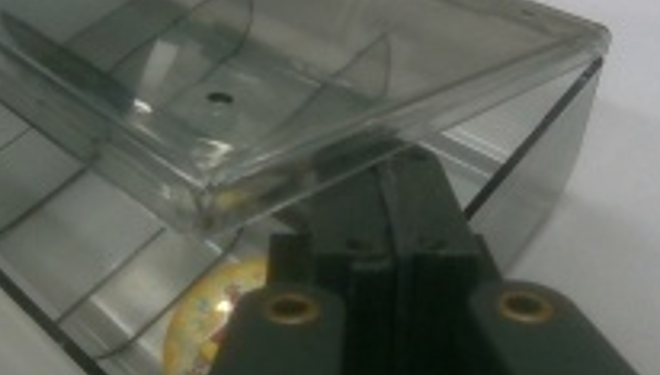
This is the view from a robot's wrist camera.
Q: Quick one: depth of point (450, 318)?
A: Point (450, 318) sits about 7.7 cm away.
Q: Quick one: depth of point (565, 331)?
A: Point (565, 331) sits about 6.7 cm away.
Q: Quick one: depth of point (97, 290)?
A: Point (97, 290) sits about 18.4 cm away.
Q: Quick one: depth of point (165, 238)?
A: Point (165, 238) sits about 19.3 cm away.
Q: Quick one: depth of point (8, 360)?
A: Point (8, 360) sits about 17.4 cm away.
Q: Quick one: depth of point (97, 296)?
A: Point (97, 296) sits about 18.3 cm away.
